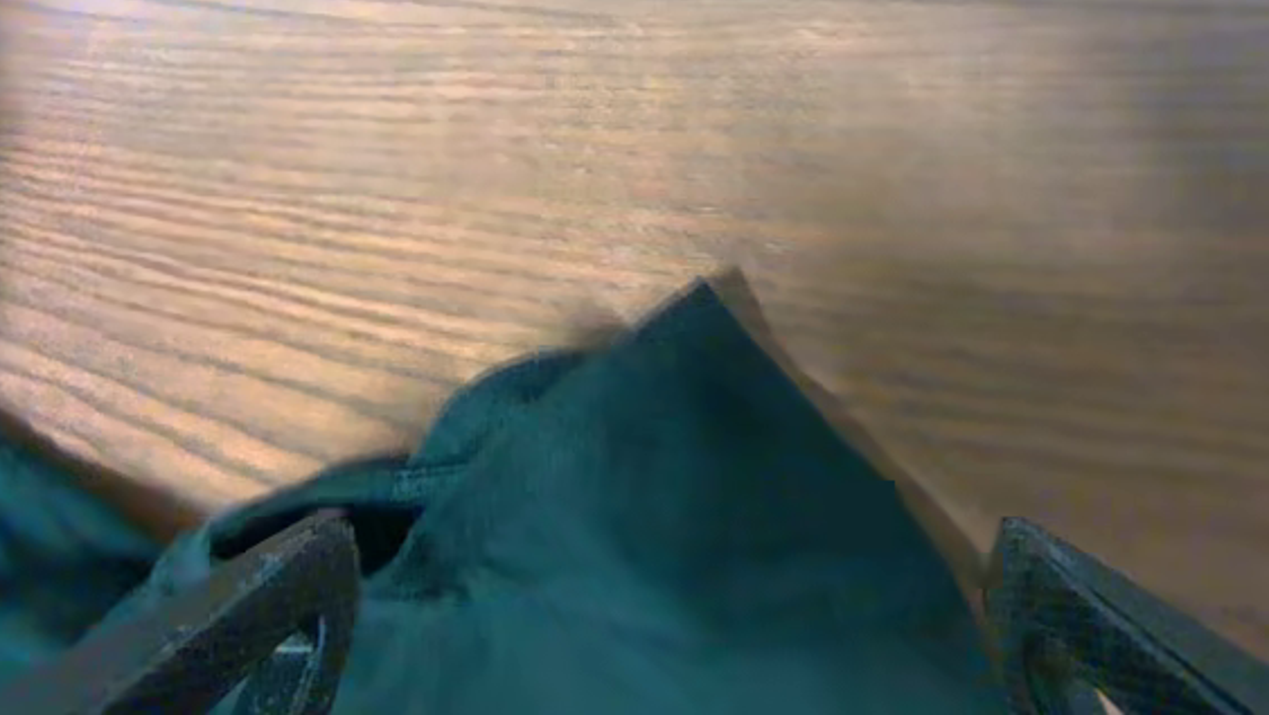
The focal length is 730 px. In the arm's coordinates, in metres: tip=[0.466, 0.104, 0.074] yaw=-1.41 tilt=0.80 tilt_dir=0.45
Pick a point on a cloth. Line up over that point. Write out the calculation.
Cloth: pixel (645, 553)
Where the gripper would land: (768, 566)
Gap right in the picture ≈ -0.029 m
Gap up in the picture ≈ 0.003 m
Picture right, in the arm's axes = (cos(yaw), sin(yaw)) = (cos(-1.41), sin(-1.41)) = (0.160, -0.987)
Picture up, in the arm's axes = (-sin(yaw), cos(yaw)) = (0.987, 0.160)
Move = gap right * picture right + gap up * picture up = -0.029 * (0.160, -0.987) + 0.003 * (0.987, 0.160) = (-0.002, 0.029) m
New position = tip + move = (0.466, 0.104) + (-0.002, 0.029) = (0.464, 0.133) m
Length of the move = sqrt((-0.002)^2 + 0.029^2) = 0.029 m
Lined up to begin with (within 0.02 m)? 0.029 >= 0.02, so no
